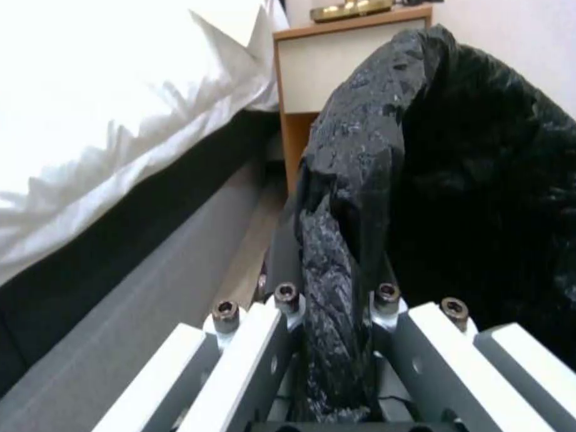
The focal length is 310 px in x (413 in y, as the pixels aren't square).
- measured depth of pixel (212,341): 3.6in
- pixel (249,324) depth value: 3.4in
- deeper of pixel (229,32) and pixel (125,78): Pixel (229,32)
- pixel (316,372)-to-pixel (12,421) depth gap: 11.6in
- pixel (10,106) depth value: 13.6in
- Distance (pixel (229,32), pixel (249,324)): 23.2in
